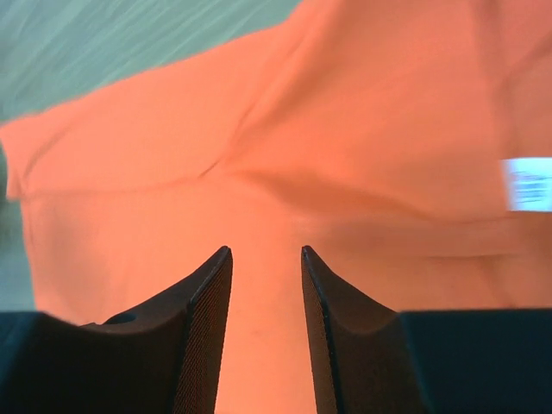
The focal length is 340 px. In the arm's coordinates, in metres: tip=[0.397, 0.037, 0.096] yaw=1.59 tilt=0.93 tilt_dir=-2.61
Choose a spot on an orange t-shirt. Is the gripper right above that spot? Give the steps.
Orange t-shirt: pixel (349, 129)
Going straight down, the gripper lands at: (339, 228)
Error right in the image: about 0.007 m
Error up in the image: about 0.061 m
Image right, in the arm's axes = (cos(yaw), sin(yaw)) = (cos(1.59), sin(1.59)) = (-0.019, 1.000)
Image up, in the arm's axes = (-sin(yaw), cos(yaw)) = (-1.000, -0.019)
Move = error right * image right + error up * image up = 0.007 * (-0.019, 1.000) + 0.061 * (-1.000, -0.019) = (-0.061, 0.006) m
Goal = tip + move = (0.397, 0.037) + (-0.061, 0.006) = (0.336, 0.043) m
Distance to move = sqrt((-0.061)^2 + 0.006^2) = 0.061 m
Lined up (within 0.02 m)? 0.061 >= 0.02, so no
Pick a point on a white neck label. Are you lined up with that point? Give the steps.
White neck label: pixel (528, 174)
Going straight down, the gripper lands at: (339, 228)
Error right in the image: about 0.097 m
Error up in the image: about 0.033 m
Image right, in the arm's axes = (cos(yaw), sin(yaw)) = (cos(1.59), sin(1.59)) = (-0.019, 1.000)
Image up, in the arm's axes = (-sin(yaw), cos(yaw)) = (-1.000, -0.019)
Move = error right * image right + error up * image up = 0.097 * (-0.019, 1.000) + 0.033 * (-1.000, -0.019) = (-0.035, 0.096) m
Goal = tip + move = (0.397, 0.037) + (-0.035, 0.096) = (0.362, 0.133) m
Distance to move = sqrt((-0.035)^2 + 0.096^2) = 0.102 m
Lined up (within 0.02 m)? 0.102 >= 0.02, so no
